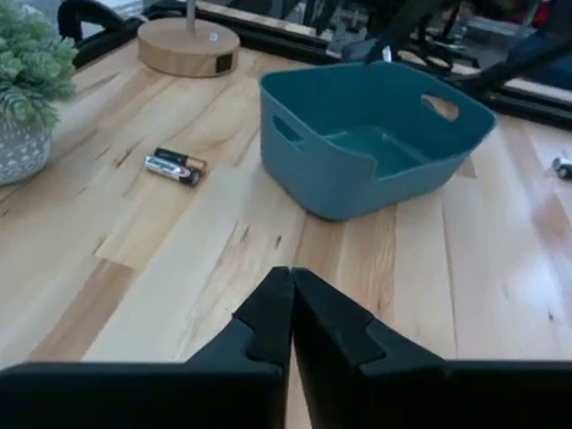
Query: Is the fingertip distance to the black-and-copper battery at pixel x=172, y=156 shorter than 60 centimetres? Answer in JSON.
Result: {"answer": true}
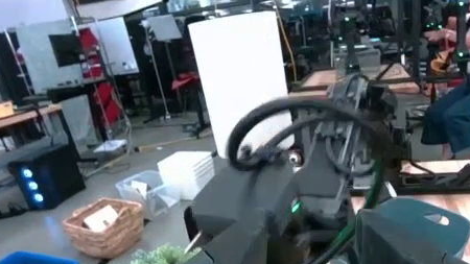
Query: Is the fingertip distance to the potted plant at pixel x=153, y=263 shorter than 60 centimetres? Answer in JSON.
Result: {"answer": true}
